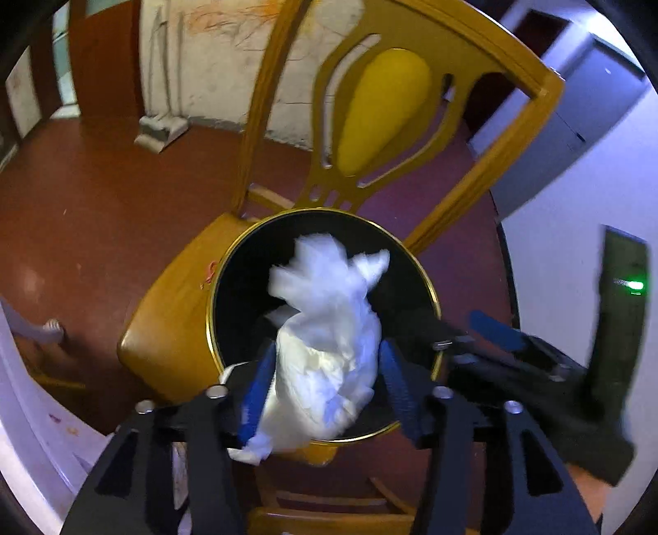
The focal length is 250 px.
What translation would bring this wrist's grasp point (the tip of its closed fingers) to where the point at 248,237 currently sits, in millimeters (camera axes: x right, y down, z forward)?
(-80, -76, 116)

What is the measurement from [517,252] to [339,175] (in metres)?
1.559

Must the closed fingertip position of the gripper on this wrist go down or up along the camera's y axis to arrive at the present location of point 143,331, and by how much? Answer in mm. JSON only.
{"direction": "down", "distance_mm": 69}

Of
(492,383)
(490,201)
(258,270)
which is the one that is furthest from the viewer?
(490,201)

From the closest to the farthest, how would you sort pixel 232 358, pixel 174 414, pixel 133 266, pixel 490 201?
1. pixel 174 414
2. pixel 232 358
3. pixel 133 266
4. pixel 490 201

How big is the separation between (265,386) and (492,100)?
10.288 ft

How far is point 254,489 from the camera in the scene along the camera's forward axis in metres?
0.486

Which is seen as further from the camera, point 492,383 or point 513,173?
point 513,173

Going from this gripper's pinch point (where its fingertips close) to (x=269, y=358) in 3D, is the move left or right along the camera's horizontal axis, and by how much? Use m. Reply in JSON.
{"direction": "left", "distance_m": 0.025}

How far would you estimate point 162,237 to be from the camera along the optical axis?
0.855 meters

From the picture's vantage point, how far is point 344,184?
0.426m

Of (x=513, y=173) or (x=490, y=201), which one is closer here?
(x=513, y=173)

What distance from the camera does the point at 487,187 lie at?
30.4 cm

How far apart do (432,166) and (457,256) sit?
0.771 metres

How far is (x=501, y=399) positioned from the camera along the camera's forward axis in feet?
0.263

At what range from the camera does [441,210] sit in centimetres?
38.1

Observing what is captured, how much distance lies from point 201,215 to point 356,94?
0.863m

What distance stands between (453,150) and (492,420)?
2.437m

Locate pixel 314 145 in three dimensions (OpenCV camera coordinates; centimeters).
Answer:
(-2.2, -22.1, 38.4)

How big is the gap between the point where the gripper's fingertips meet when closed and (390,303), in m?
0.223

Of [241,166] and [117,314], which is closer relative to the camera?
[241,166]

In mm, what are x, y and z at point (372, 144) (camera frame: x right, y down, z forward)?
(70, -206, 350)

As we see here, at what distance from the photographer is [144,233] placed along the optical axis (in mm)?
834

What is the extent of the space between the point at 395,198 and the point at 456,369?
134.7cm

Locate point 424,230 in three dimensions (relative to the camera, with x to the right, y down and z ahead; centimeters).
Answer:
(17.1, -8.4, 42.2)

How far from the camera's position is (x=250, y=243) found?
10.03 inches

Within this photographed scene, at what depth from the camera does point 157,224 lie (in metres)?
0.865
